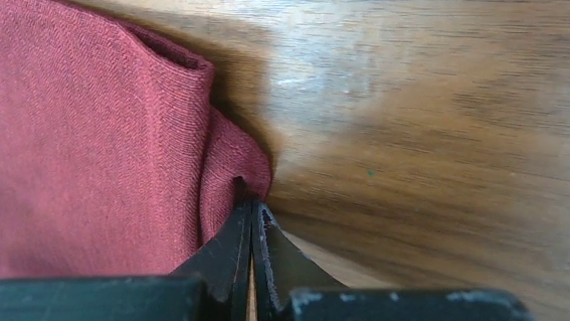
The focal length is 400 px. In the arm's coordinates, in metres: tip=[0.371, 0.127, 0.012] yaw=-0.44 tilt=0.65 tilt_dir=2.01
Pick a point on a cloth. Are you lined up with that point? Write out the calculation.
Cloth: pixel (95, 162)
Spot straight below the gripper: (255, 207)
Error right in the picture ≈ -0.089 m
Error up in the picture ≈ -0.003 m
Picture right, in the arm's axes = (cos(yaw), sin(yaw)) = (cos(-0.44), sin(-0.44)) = (0.905, -0.426)
Picture up, in the arm's axes = (-sin(yaw), cos(yaw)) = (0.426, 0.905)
Move = error right × picture right + error up × picture up = -0.089 × (0.905, -0.426) + (-0.003) × (0.426, 0.905) = (-0.082, 0.035) m
Target = tip + move = (0.371, 0.127) + (-0.082, 0.035) = (0.289, 0.162) m
Length of the move = √((-0.082)² + 0.035²) = 0.089 m
Lined up (within 0.02 m)? 0.089 ≥ 0.02, so no
